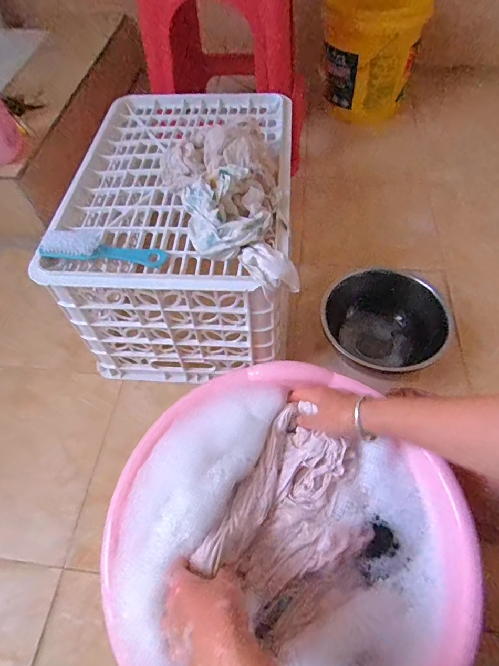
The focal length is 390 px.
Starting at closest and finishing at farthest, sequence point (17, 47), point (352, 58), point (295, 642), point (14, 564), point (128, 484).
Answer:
point (295, 642) → point (128, 484) → point (14, 564) → point (352, 58) → point (17, 47)

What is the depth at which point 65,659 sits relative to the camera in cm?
49.5

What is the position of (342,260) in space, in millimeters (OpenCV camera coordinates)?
(208, -162, 872)

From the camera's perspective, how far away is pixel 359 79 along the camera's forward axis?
42.75 inches

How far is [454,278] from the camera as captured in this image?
2.650ft

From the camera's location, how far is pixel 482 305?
0.775 m

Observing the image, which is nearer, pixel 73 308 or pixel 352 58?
pixel 73 308

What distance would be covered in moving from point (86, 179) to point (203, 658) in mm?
644

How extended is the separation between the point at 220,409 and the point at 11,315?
0.579 metres

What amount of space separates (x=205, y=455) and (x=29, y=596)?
336mm

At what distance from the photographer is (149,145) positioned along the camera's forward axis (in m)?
0.675

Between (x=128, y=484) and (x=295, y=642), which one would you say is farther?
(x=128, y=484)

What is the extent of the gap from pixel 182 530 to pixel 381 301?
20.04 inches

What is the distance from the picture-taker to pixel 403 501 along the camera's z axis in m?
0.470

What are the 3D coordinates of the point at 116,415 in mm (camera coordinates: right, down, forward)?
(-232, 145, 680)

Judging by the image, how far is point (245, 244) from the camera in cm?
49.6

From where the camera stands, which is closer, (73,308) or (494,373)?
(73,308)

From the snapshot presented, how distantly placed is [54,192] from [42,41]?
84.5 cm

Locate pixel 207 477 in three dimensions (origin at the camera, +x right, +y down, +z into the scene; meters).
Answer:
(-0.049, 0.168, 0.452)

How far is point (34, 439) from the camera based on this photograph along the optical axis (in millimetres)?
668

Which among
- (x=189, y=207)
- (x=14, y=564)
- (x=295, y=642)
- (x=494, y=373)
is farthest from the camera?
(x=494, y=373)

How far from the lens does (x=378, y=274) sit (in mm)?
703

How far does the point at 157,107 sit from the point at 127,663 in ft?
2.767
